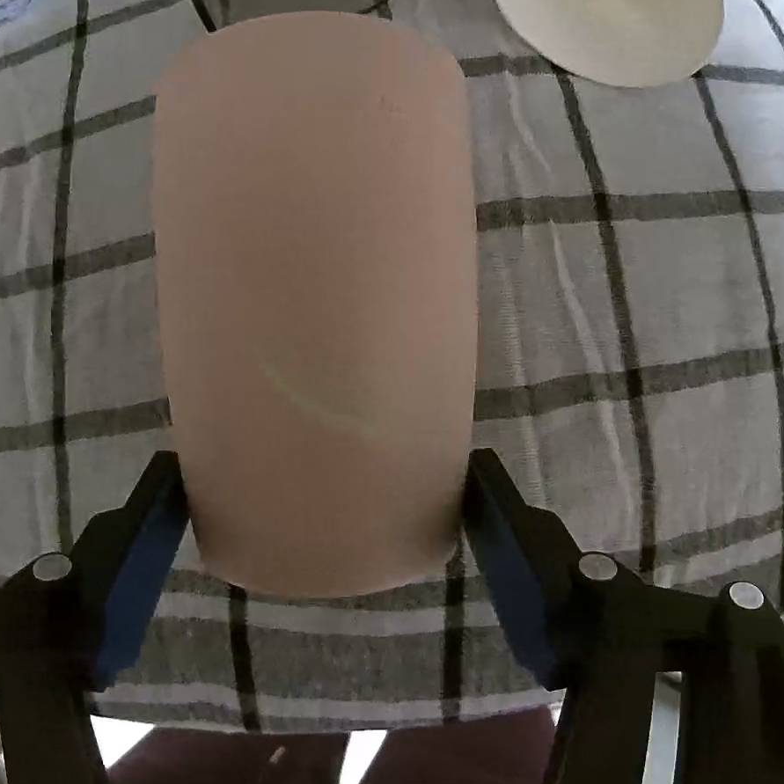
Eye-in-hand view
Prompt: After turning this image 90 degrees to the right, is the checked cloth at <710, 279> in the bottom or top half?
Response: Bottom.

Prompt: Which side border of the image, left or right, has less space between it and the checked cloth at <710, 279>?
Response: Right.

